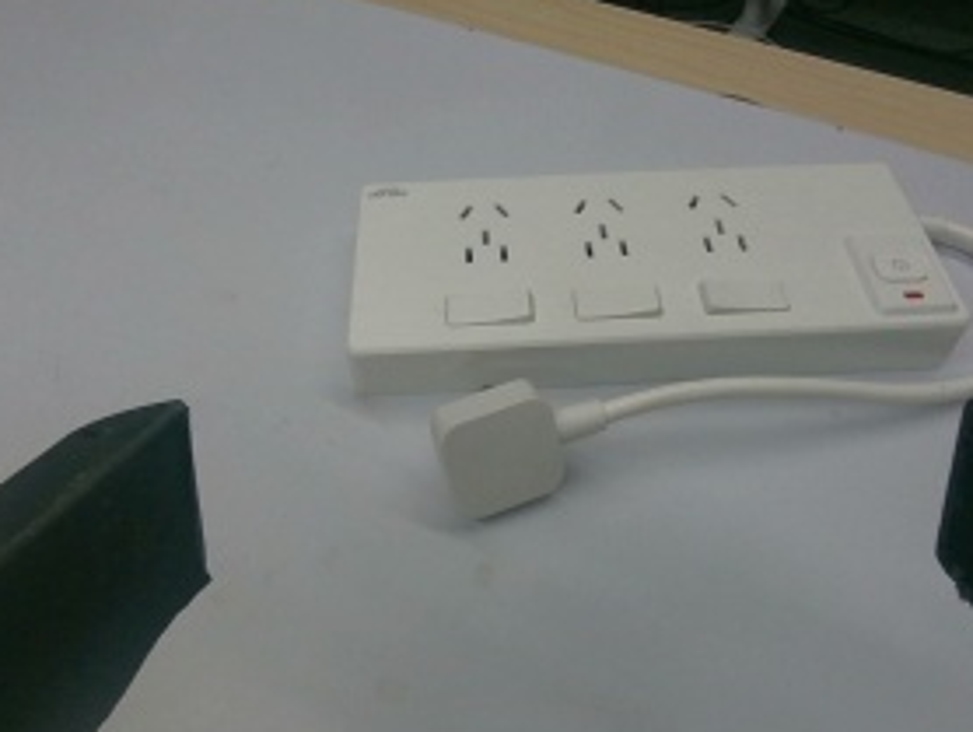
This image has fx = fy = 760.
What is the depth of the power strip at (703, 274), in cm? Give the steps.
Actual size ≈ 20.8 cm
Opposite edges: (355, 289), (939, 264)
Apparent size = √((939 − 355)² + (289 − 264)²) = 585 px
Depth = focal length × actual size ÷ apparent size = 760 × 20.8 ÷ 585 = 27.0 cm
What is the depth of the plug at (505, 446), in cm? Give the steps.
Actual size ≈ 3.6 cm
Opposite edges: (447, 468), (559, 427)
Apparent size = √((559 − 447)² + (468 − 427)²) = 119 px
Depth = focal length × actual size ÷ apparent size = 760 × 3.6 ÷ 119 = 23.0 cm
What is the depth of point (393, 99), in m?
0.379
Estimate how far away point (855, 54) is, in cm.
144.0
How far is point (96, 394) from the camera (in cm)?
27.3
